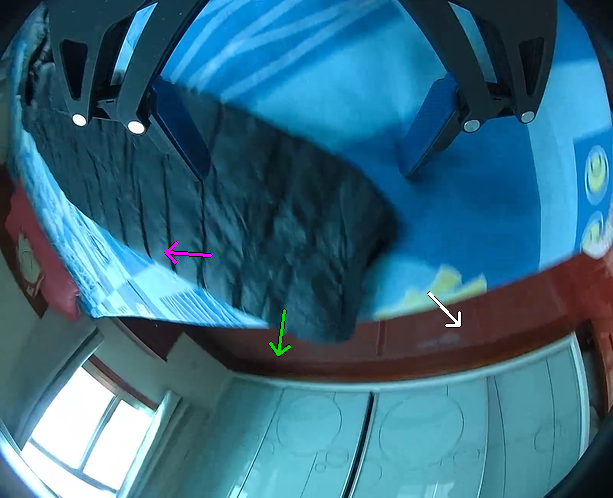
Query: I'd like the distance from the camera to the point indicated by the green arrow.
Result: 160.9 centimeters
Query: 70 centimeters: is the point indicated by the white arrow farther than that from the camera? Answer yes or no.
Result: yes
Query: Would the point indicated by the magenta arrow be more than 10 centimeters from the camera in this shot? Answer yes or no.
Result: yes
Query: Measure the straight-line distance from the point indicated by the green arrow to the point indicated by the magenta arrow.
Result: 166.1 centimeters
